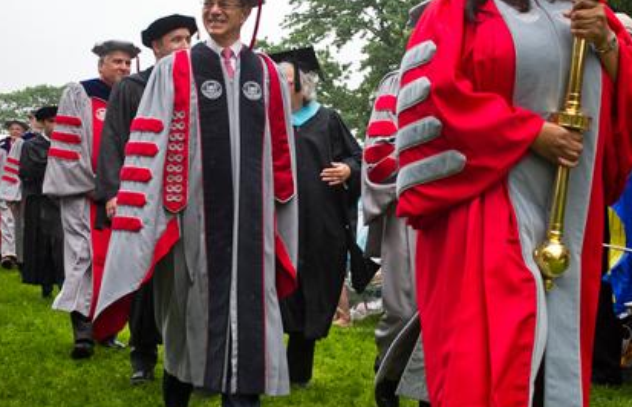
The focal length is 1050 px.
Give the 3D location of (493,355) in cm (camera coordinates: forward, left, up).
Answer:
(306, -52, -44)

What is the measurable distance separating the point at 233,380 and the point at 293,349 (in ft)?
6.11

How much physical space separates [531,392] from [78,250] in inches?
209

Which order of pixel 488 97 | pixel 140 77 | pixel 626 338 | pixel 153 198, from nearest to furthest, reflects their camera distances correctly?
pixel 488 97 → pixel 153 198 → pixel 140 77 → pixel 626 338

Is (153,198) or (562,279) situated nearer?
(562,279)

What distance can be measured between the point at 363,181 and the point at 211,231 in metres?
1.37

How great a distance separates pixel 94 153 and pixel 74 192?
0.31 m

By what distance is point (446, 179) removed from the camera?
10.6ft

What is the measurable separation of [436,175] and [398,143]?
197 millimetres

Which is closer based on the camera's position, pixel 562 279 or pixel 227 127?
pixel 562 279

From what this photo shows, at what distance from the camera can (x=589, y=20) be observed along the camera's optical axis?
10.5 feet

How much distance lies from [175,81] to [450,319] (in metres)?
2.34

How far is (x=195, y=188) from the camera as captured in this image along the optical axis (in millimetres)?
5015

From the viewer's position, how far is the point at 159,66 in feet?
16.8

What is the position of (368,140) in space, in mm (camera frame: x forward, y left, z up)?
(6042, -299, 365)

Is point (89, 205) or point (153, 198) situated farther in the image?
point (89, 205)

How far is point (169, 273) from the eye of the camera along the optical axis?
5.16 metres

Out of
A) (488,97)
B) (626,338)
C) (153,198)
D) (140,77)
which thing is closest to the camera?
(488,97)

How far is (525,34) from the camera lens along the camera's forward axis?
3275 millimetres

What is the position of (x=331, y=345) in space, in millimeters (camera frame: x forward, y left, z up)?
(8415, -123, -1126)

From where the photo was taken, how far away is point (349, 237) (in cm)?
687

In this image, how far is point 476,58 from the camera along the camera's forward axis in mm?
3252

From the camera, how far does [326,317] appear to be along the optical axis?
6.62 m
